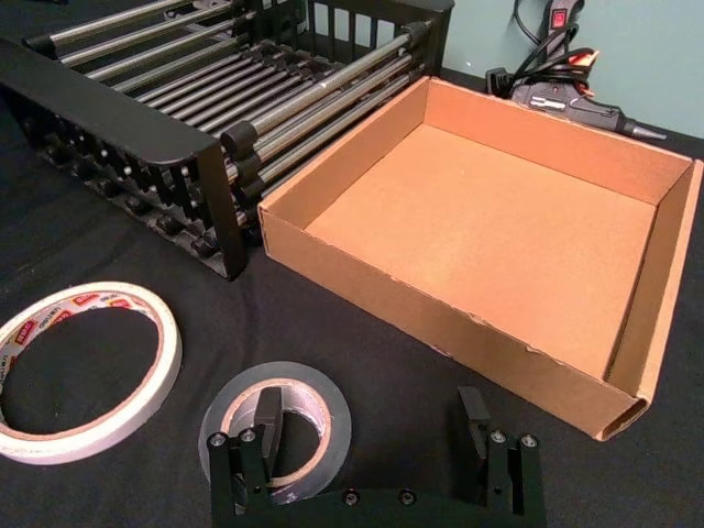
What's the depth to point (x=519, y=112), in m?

I'd say 0.322 m.

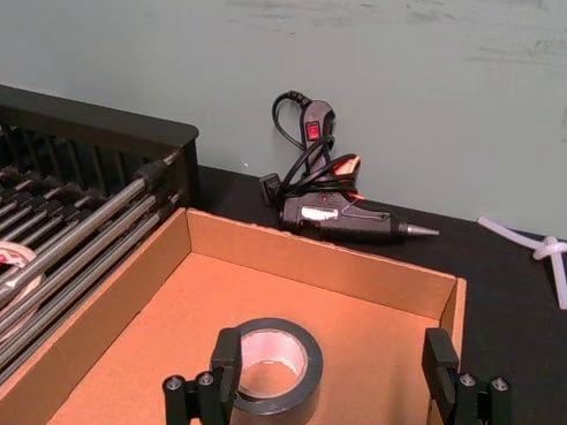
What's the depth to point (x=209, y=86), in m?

I'd say 0.408 m.

